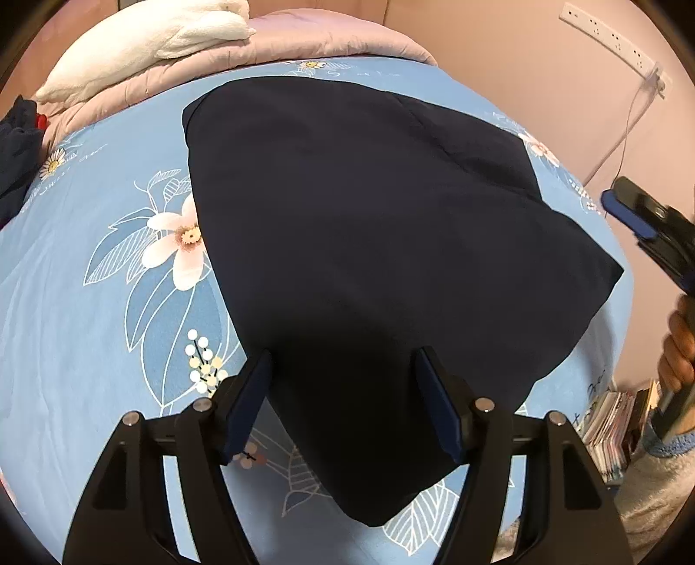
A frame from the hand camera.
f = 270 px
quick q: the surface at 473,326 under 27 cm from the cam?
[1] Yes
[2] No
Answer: [1]
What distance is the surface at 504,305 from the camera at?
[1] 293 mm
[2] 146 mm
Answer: [2]
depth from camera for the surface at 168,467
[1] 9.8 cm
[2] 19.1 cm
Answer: [1]
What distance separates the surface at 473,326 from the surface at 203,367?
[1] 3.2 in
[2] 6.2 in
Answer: [2]
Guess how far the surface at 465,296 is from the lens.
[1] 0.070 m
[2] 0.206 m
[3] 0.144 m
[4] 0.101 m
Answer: [3]
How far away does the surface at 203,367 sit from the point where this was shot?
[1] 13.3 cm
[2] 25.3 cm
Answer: [1]
